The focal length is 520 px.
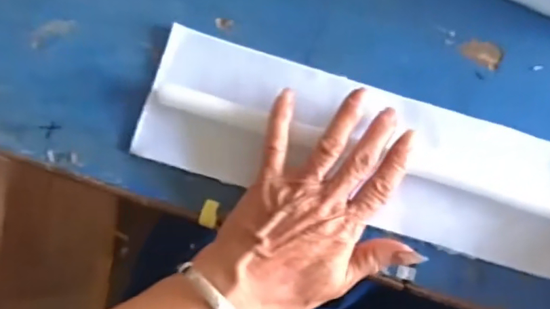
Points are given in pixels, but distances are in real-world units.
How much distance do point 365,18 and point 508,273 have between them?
202mm

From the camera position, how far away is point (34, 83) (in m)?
0.357

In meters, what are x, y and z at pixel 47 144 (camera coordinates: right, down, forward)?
(-0.142, -0.005, 0.346)

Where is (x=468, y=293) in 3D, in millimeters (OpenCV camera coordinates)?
(129, 92, 328)

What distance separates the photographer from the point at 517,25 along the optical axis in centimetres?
37.8

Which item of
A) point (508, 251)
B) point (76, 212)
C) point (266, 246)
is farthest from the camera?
point (76, 212)

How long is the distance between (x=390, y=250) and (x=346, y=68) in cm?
13.1

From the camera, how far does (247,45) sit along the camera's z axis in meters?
0.371

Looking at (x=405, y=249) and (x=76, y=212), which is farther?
(x=76, y=212)

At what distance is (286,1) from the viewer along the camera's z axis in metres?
0.379

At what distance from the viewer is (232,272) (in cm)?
29.6

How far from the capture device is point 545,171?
34.6 centimetres

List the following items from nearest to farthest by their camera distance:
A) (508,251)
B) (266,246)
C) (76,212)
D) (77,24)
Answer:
(266,246) < (508,251) < (77,24) < (76,212)

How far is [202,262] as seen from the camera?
30.8cm

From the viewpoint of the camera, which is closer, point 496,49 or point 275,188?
point 275,188

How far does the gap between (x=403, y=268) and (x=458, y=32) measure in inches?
6.87

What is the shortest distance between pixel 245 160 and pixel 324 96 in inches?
2.76

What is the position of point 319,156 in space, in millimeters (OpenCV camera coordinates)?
(28, 2, 318)

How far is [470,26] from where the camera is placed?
1.234 ft

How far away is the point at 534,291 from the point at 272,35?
25.0cm

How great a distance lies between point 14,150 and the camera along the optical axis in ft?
1.125

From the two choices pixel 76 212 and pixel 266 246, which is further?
pixel 76 212
